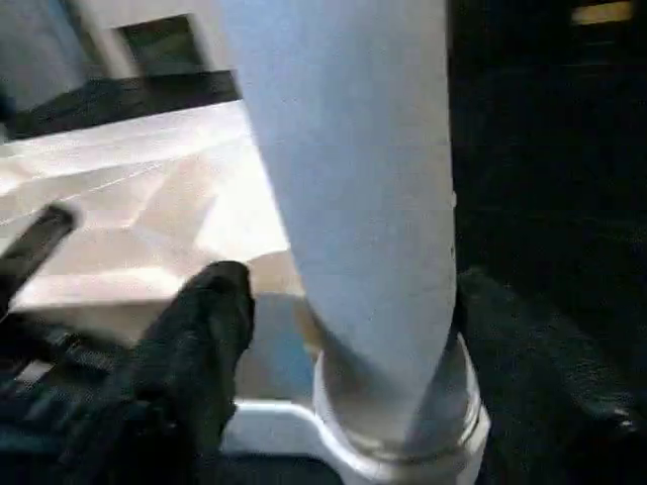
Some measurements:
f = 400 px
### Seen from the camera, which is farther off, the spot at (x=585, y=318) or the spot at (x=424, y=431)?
The spot at (x=585, y=318)

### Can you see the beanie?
No

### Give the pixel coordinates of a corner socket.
(x=404, y=448)

